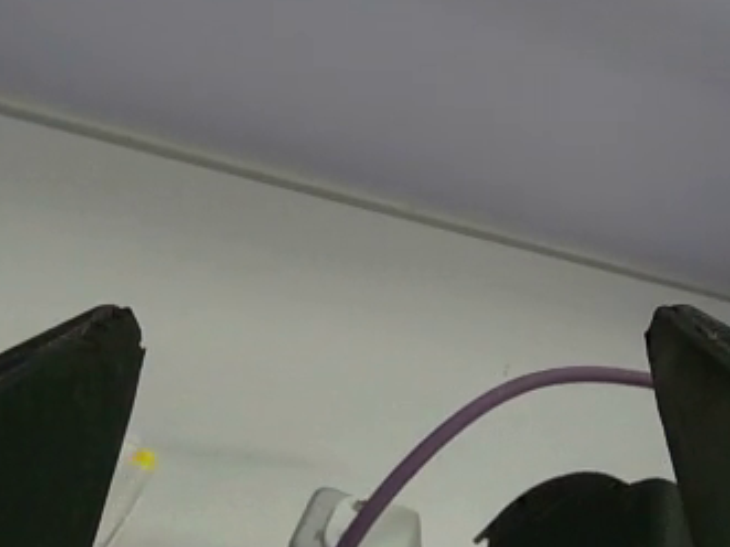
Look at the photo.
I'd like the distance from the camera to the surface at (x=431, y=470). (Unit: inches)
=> 23.8
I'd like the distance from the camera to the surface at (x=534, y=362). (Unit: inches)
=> 29.5
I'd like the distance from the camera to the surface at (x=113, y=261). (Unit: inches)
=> 24.9
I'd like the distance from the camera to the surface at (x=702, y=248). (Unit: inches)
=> 39.4
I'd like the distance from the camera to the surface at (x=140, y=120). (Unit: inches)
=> 31.0
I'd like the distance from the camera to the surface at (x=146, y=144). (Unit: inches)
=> 31.2
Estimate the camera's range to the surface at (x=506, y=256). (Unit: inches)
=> 34.0
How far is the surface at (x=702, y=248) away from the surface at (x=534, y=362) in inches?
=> 14.7
